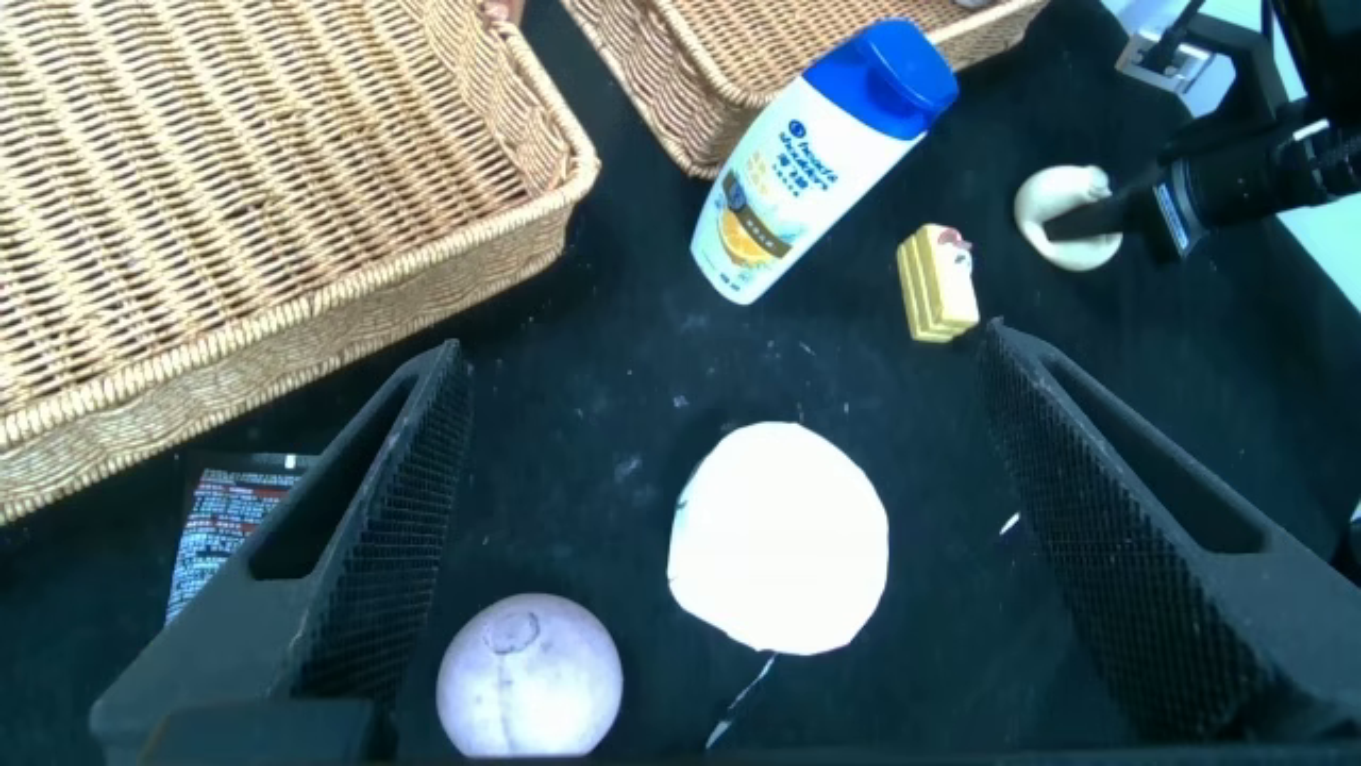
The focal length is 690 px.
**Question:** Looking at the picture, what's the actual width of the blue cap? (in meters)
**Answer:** About 0.045 m across.

